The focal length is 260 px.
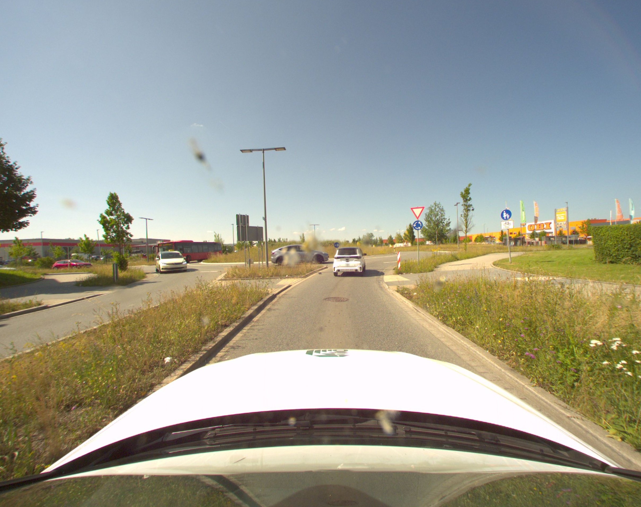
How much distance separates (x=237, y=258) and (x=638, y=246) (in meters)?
29.8

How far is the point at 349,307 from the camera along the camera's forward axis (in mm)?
6524

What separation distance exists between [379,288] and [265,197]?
8.63m

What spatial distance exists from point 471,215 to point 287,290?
20308 millimetres

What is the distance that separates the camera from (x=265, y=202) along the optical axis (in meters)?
14.7

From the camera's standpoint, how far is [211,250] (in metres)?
41.2

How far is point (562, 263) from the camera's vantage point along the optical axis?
1264cm

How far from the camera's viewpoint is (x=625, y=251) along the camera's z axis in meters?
10.5

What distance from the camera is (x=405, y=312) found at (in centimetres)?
598

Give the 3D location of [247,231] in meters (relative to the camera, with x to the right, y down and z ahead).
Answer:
(-4.38, -1.30, 15.61)

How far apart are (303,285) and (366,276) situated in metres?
3.52

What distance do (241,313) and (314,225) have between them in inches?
2314

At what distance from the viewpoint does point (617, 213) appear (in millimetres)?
54153

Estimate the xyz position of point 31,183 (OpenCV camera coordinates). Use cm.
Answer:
(-1640, -394, 1483)

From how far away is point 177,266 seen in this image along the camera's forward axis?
19.5 m

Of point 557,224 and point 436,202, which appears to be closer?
point 557,224

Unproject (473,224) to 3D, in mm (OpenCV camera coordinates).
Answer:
(13700, -2530, 22877)

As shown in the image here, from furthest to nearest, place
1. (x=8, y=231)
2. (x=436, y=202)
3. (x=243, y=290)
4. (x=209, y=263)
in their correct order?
1. (x=436, y=202)
2. (x=209, y=263)
3. (x=8, y=231)
4. (x=243, y=290)

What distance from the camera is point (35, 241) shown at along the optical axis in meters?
76.6

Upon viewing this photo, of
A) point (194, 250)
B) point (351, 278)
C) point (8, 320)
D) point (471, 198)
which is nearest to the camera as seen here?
point (8, 320)

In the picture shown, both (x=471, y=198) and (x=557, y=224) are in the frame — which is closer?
(x=471, y=198)

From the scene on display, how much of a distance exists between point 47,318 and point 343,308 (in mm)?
7916

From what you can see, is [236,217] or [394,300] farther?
[236,217]
